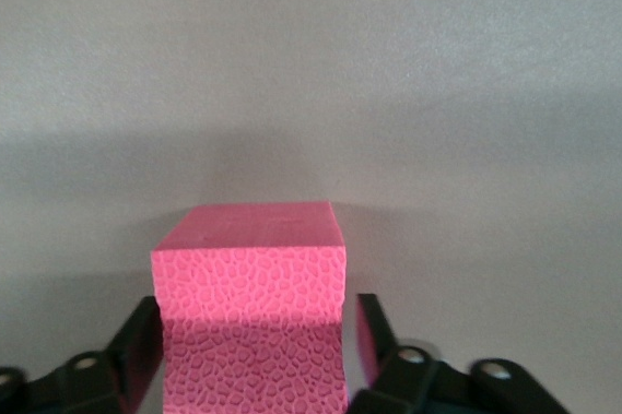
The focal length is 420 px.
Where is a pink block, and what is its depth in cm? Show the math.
Location: (249, 276)
Edge pixels: (162, 312), (341, 308)
Size in the image = √((341 - 162)² + (312 - 308)²) = 179 px
True size ≈ 5.8 cm
Depth = focal length × true size / size in the image = 420 × 5.8 / 179 = 13.6 cm
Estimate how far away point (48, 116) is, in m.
0.187
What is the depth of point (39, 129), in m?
0.188
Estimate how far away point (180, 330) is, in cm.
13.6
